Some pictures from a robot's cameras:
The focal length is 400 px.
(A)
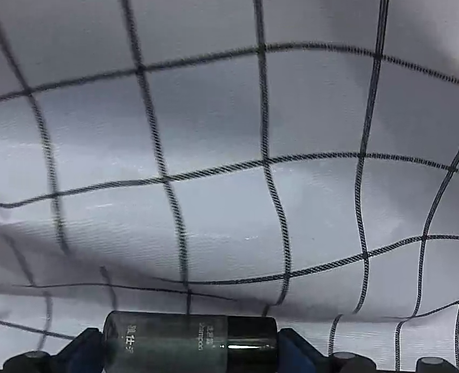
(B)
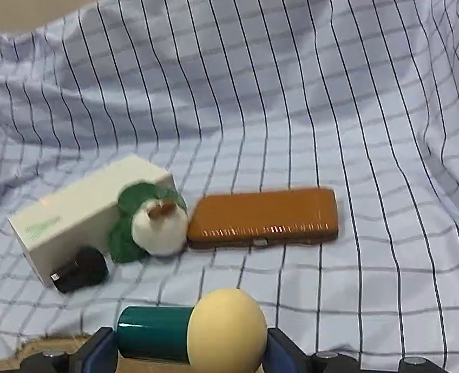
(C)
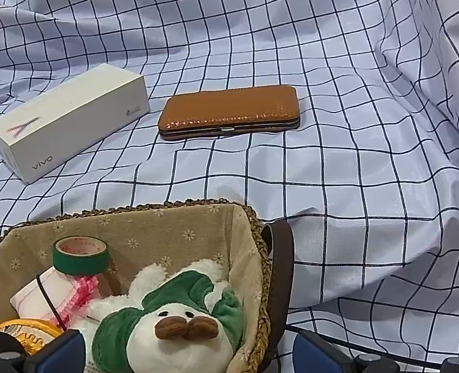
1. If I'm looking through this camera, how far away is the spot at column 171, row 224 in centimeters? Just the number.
33.4
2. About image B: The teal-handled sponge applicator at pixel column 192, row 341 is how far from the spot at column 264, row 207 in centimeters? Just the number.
29.7
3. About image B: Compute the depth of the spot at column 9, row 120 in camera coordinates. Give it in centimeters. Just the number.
61.5
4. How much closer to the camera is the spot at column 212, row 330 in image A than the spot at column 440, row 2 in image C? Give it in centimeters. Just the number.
19.1
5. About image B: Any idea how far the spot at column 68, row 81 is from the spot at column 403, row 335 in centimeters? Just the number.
58.2
